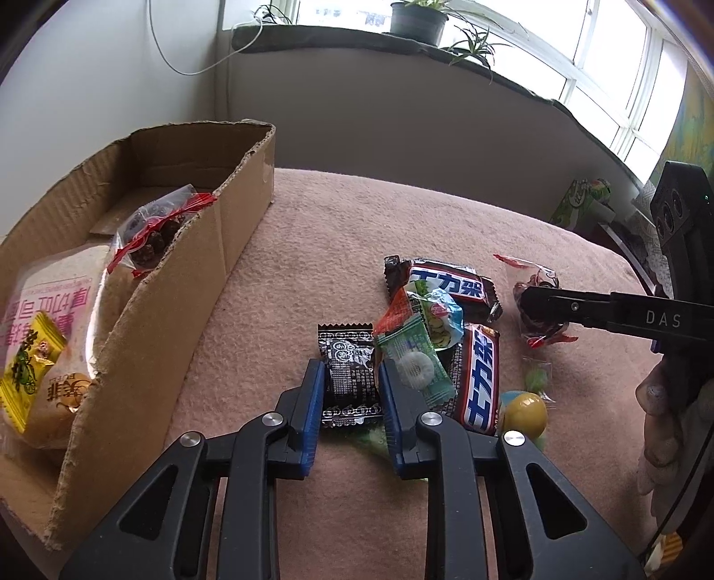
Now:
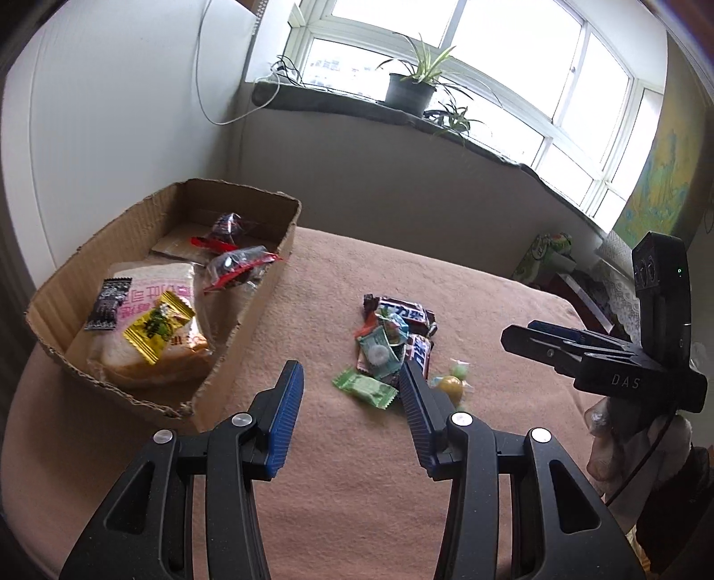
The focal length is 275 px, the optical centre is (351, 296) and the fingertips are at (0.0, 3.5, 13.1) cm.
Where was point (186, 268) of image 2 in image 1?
[99, 253]
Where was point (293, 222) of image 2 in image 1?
[253, 151]
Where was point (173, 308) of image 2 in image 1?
[41, 335]
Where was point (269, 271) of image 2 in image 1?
[200, 224]
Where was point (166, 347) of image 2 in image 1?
[36, 405]
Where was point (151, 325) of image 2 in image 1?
[17, 371]
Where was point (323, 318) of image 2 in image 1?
[317, 304]
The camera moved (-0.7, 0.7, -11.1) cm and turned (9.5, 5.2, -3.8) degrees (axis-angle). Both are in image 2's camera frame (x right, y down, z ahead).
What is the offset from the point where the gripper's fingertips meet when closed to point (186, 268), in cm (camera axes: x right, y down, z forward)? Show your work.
Same point in image 1: (99, 253)
Lens distortion: too large to triangulate
Depth ≈ 20.5 cm
Right of the camera ≈ -14.2 cm
Down from the camera ≈ -2.4 cm
From the fingertips = (right, down, depth) - fingertips = (-14.2, -2.4, 20.5) - (0.0, 3.5, 13.1) = (-14.2, -5.9, 7.4) cm
If I closed now, would that point be between the fingertips? no
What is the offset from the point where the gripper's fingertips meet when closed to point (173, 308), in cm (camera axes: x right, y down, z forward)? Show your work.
Same point in image 1: (41, 335)
Lens distortion: too large to triangulate
Depth ≈ 15.0 cm
Right of the camera ≈ -11.5 cm
Down from the camera ≈ 0.7 cm
From the fingertips = (right, down, depth) - fingertips = (-11.5, 0.7, 15.0) - (0.0, 3.5, 13.1) = (-11.5, -2.8, 1.9) cm
If I closed now, would that point be between the fingertips? no
